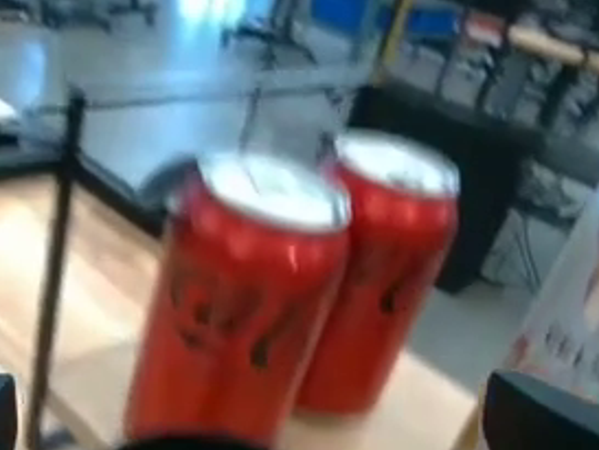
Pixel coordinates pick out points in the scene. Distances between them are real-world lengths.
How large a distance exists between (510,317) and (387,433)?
2.25 meters

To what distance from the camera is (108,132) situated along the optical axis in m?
2.97

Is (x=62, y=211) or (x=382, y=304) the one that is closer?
(x=62, y=211)

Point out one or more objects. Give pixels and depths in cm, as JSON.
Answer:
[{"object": "red cans", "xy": [297, 295], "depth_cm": 24.1}]

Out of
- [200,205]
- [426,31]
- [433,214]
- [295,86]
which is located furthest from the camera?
[426,31]

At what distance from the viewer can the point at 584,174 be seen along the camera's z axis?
2519 millimetres

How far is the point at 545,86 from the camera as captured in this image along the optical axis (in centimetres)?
286.3

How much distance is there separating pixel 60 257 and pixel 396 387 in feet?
0.64

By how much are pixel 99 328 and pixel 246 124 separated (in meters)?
2.85

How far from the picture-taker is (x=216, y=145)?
318.3 centimetres

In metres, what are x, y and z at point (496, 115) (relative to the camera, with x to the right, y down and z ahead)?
(0.632, -0.354, 2.492)

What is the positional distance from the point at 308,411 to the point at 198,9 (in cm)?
516.0

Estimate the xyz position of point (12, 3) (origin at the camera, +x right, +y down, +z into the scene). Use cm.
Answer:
(-174.5, -134.4, 419.0)

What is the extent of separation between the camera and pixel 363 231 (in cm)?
29.6

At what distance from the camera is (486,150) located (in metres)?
2.36

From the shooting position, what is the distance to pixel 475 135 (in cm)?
236.1

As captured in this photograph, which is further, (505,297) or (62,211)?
(505,297)

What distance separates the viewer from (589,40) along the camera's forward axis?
253.7cm
